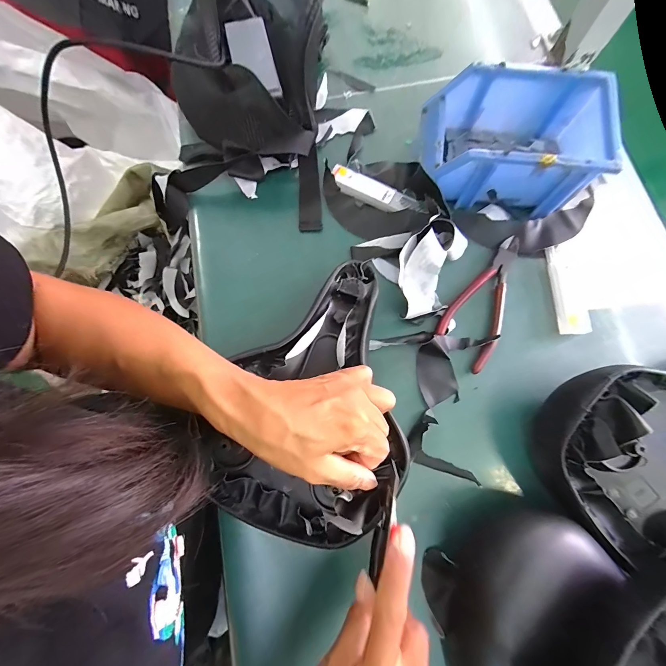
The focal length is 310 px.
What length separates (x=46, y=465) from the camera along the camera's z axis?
0.408 feet

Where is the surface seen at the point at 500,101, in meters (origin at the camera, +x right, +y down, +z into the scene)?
(0.190, -0.263, 0.364)

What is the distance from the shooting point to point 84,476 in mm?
134

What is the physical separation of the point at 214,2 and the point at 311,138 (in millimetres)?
228

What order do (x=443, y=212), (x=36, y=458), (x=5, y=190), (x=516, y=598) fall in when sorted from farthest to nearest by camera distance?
(x=5, y=190), (x=443, y=212), (x=516, y=598), (x=36, y=458)

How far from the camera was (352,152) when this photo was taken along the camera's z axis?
38.5 centimetres

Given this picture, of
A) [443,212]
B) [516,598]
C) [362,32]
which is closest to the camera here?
[516,598]

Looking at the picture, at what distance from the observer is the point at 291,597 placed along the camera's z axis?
1.165 feet

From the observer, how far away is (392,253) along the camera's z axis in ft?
1.15

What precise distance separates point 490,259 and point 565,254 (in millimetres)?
79

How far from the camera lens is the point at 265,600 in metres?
0.35

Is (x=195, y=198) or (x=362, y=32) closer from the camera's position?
(x=195, y=198)

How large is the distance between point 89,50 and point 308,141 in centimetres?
102.6

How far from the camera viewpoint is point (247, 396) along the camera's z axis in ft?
0.65

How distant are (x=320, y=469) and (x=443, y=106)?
15.80 inches

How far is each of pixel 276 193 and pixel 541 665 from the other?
0.47 m

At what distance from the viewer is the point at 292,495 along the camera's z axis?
26.0 cm

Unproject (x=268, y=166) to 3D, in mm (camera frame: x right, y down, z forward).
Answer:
(-77, -196, 371)

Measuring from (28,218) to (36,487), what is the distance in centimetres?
92.7

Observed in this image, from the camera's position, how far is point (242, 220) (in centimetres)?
37.2

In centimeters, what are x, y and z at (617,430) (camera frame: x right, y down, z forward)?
(22.2, 7.6, 24.6)

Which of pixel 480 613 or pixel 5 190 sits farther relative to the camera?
pixel 5 190
